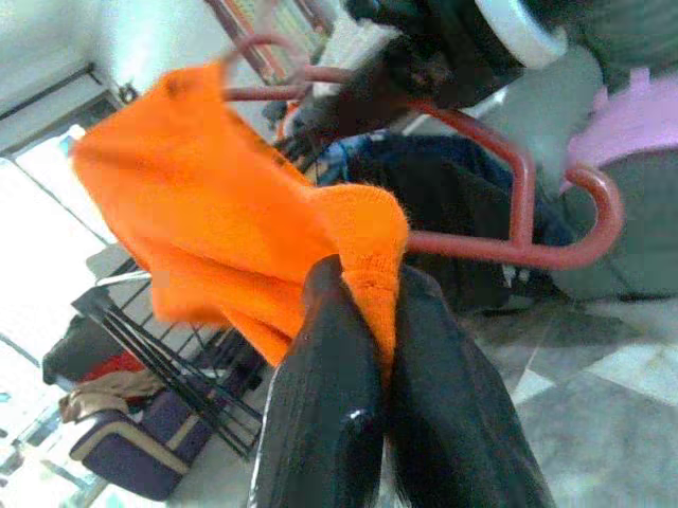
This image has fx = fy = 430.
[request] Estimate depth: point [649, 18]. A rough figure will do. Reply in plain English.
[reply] In camera coordinates, point [649, 18] has a depth of 42 in.
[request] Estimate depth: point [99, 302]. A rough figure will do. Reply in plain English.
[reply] In camera coordinates, point [99, 302] has a depth of 44 in.
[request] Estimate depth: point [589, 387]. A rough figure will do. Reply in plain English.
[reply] In camera coordinates, point [589, 387] has a depth of 39 in.
